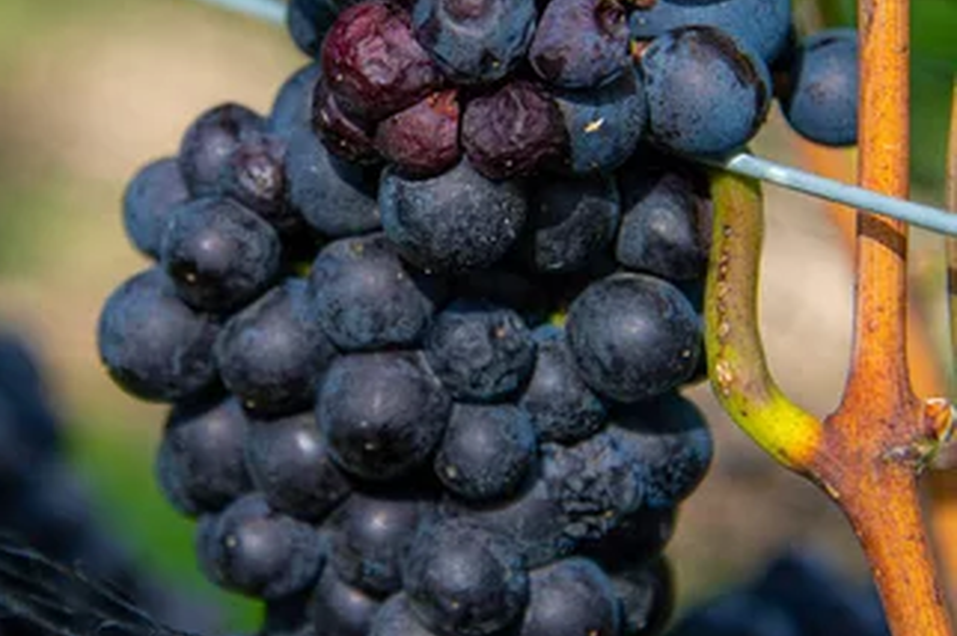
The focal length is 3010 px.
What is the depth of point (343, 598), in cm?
35.3
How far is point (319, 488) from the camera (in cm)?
34.9
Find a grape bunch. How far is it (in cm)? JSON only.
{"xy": [456, 387], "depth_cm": 33.7}
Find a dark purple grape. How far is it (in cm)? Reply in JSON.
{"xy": [729, 10], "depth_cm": 32.9}
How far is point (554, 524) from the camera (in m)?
0.342
